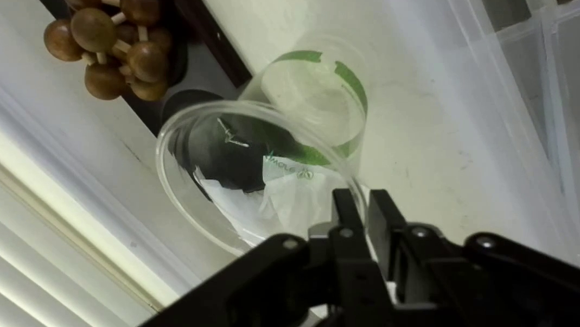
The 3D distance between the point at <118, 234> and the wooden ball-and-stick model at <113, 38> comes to sixteen centimetres.
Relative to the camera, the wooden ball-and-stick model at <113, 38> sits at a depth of twenty-three centimetres.
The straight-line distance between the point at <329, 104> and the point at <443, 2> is ten centimetres.
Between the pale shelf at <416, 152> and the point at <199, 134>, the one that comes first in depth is the pale shelf at <416, 152>.
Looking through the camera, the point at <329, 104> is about twenty-four centimetres away.
